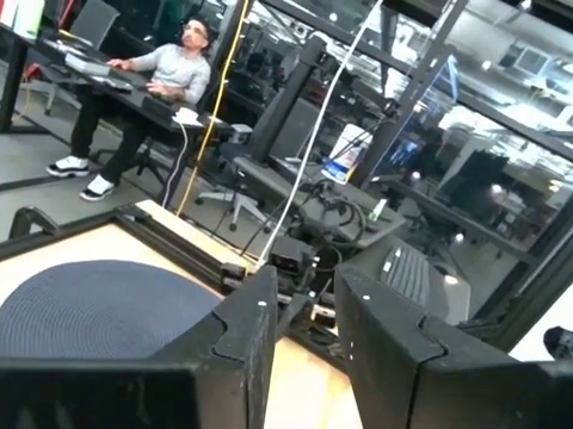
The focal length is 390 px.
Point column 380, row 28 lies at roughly 3.2 m from the camera.
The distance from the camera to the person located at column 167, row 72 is 2.6 m.
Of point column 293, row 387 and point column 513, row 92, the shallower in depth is point column 293, row 387.
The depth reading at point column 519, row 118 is 3.1 m.
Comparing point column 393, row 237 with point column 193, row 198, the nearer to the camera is point column 393, row 237.
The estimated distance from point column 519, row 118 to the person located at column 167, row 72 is 2.7 m.
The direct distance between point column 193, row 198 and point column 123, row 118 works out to 0.8 m.
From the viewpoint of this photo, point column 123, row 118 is 2.4 m away.
